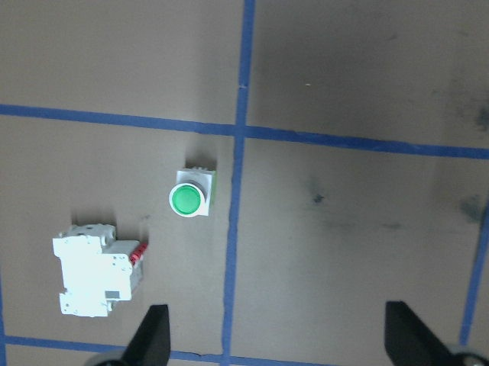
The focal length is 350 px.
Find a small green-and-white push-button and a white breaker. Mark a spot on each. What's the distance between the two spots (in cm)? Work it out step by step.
Small green-and-white push-button: pixel (191, 196), depth ≈ 27.6 cm
White breaker: pixel (101, 266), depth ≈ 31.7 cm
Offset in the image plane ≈ 10.9 cm
Depth offset = 31.7 - 27.6 = 4.1 cm
Straight-line distance = sqrt(offset in the image plane^2 + depth offset^2) = sqrt(10.9^2 + 4.1^2) = 11.6 cm
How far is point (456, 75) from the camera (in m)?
0.31
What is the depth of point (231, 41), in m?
0.31
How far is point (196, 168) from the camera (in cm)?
33.0
